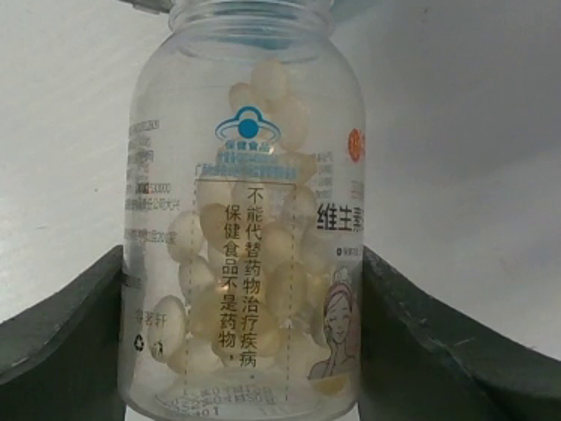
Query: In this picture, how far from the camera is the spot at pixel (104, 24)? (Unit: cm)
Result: The depth is 18.7 cm.
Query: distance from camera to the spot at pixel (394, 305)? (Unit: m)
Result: Maybe 0.104 m.
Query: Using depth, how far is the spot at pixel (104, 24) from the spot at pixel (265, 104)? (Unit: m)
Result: Roughly 0.105 m.
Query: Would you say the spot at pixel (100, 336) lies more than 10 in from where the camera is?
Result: no
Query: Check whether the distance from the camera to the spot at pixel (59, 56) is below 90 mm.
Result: no
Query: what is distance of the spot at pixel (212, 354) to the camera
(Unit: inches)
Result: The camera is 4.1 in from the spot at pixel (212, 354).
